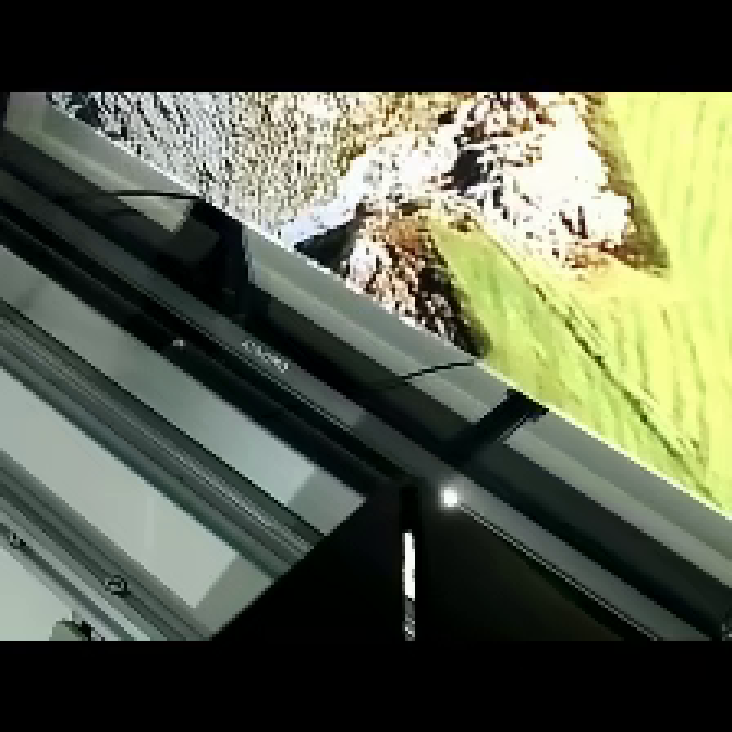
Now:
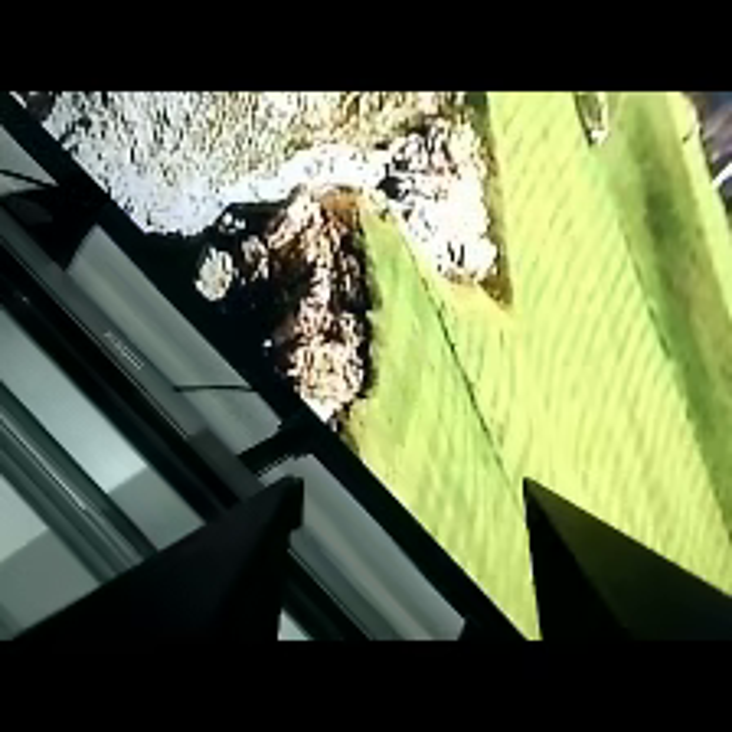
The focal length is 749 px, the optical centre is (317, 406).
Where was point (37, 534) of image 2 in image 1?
[228, 562]
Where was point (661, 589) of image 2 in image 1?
on the gripper
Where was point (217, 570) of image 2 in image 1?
on the gripper
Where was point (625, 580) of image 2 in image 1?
on the gripper
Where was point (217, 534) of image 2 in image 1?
on the gripper
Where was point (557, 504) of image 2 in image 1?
on the gripper
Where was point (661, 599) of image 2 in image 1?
on the gripper
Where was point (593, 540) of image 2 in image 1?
on the gripper
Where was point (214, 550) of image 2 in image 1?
on the gripper
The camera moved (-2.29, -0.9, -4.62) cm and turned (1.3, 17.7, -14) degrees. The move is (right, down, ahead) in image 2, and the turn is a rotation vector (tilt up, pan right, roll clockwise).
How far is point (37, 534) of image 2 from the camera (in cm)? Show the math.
Match in image 1: (228, 562)
Lens distortion: small
Corrected for the turn = (228, 562) rotated by (-1.3, -17.7, 14) degrees = (-66, 537)
Shift in x = -66 − 37 = -103 px
Pixels from centre = -66 − 317 = -383 px
Depth = (focal length × move right − pixels from centre × move ahead) / shift = (749 × (-2.29) − (-383) × (-4.62)) / (-103) = (-1715.21 − 1769.46) / (-103) = -3484.67 / (-103) = 33.8 cm
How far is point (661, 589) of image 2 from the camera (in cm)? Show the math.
Match in image 1: it moves with the camera, so can't triangulate
Depth by eye ≈ 11.2 cm
